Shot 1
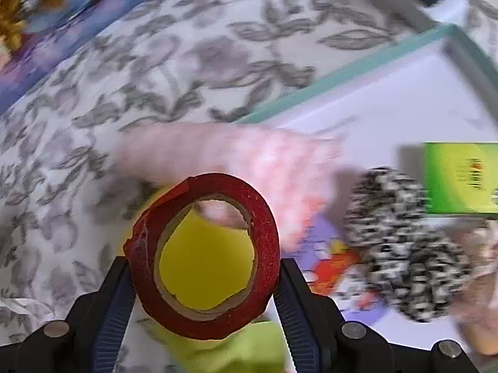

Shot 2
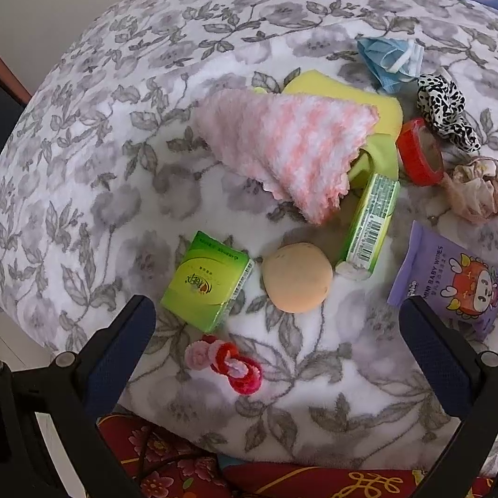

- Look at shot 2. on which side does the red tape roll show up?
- right
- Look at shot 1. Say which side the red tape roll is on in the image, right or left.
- left
